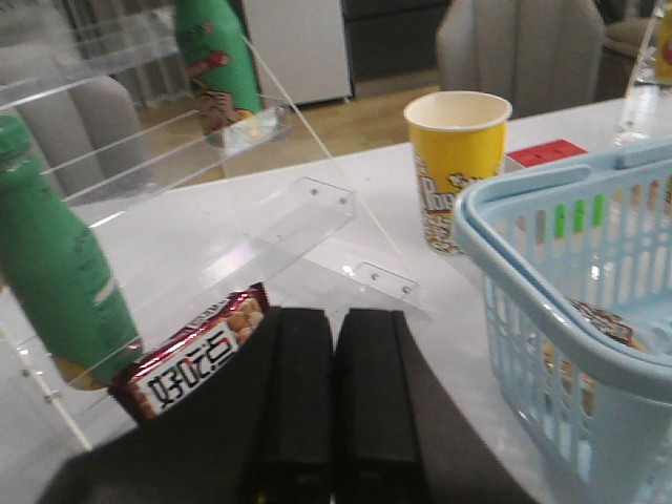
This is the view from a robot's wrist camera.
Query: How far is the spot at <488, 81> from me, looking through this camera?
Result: 155.0 cm
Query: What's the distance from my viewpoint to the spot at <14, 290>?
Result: 35.3 cm
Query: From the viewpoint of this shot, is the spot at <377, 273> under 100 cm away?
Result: yes
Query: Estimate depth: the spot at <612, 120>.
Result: 94.9 cm
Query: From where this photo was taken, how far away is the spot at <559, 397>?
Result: 35.5 cm
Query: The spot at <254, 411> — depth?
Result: 7.5 cm
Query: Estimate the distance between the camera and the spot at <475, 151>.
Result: 56.9 cm
